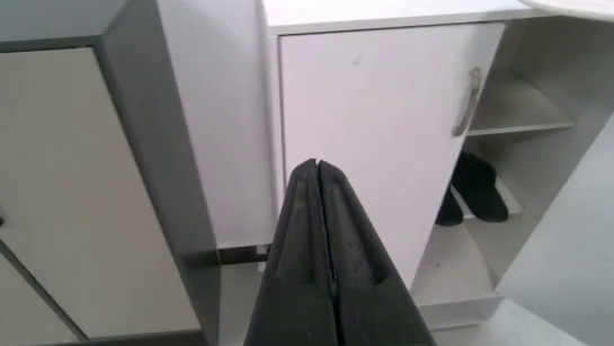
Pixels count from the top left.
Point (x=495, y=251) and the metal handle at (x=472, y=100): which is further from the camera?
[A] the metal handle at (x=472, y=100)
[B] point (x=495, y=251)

B

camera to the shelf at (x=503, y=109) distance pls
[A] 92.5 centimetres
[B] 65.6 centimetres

B

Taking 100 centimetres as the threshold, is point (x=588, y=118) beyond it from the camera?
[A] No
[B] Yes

A

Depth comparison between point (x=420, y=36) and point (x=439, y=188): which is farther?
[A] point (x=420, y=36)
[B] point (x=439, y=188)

B

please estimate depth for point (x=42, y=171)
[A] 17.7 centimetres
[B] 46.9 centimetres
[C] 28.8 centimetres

B

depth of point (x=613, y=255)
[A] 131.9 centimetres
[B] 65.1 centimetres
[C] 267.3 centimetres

B

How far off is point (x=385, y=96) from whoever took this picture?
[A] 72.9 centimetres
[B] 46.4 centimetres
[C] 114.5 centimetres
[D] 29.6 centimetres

B

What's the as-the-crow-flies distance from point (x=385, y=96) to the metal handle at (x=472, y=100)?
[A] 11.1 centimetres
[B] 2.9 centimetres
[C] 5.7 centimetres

A

